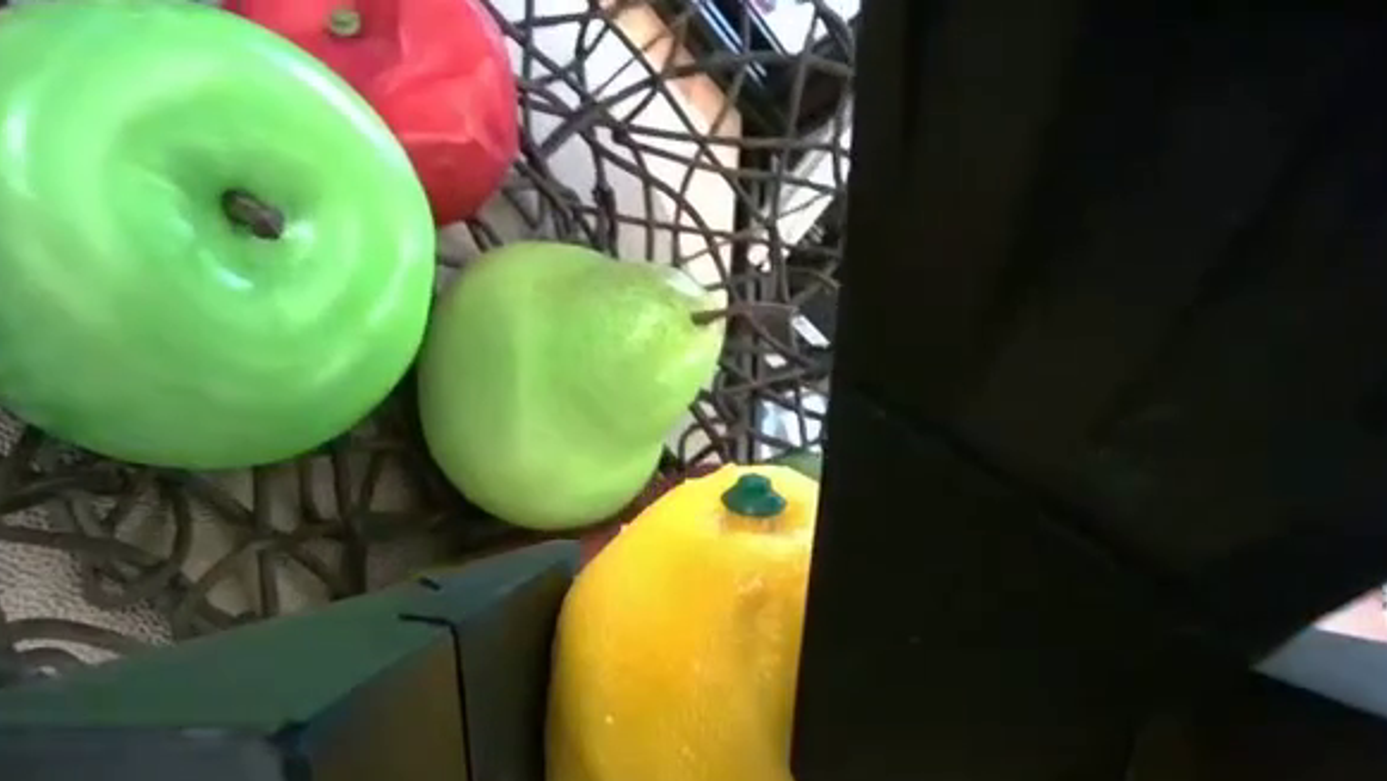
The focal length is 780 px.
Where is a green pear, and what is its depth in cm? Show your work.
Pixel: (562, 383)
Edge pixels: (476, 502), (625, 260)
Span in pixels = √((625 − 476)² + (502 − 260)²) = 284 px
Actual span ≈ 6.4 cm
Depth = focal length × actual span ÷ span in pixels = 780 × 6.4 ÷ 284 = 17.6 cm
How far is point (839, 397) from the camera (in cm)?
5.7
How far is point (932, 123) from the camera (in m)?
0.04
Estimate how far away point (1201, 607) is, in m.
0.05
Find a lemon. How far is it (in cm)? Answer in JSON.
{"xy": [669, 672], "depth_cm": 7.7}
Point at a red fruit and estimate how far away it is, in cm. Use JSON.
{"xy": [407, 87], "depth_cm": 16.1}
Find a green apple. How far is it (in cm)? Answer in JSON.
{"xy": [168, 228], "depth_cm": 10.7}
